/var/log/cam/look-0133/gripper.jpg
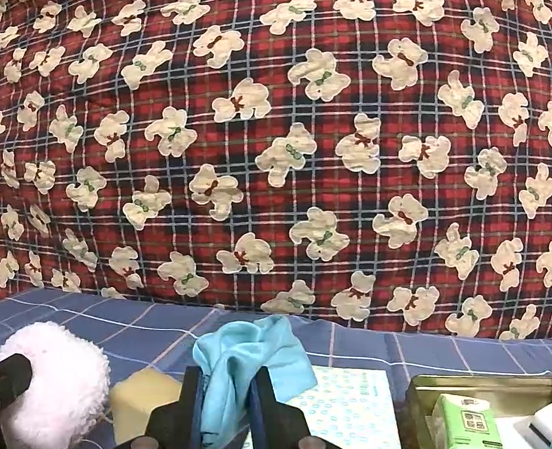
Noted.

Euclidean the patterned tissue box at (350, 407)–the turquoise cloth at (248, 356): 121 mm
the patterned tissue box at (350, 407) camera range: 194 mm
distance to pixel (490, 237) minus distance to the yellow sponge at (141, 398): 249 mm
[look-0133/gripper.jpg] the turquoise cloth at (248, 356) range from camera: 112 mm
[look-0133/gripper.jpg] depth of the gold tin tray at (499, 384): 238 mm
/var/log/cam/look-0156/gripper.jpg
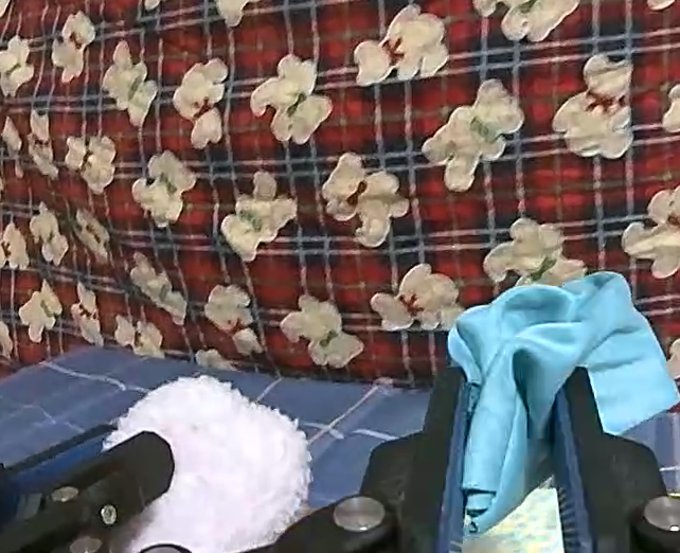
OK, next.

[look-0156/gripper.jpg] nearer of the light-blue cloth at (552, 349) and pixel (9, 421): the light-blue cloth at (552, 349)
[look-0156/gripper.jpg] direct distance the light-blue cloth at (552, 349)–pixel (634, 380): 22 mm
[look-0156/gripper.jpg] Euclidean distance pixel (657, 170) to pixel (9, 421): 575 mm
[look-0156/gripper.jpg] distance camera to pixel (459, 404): 109 mm
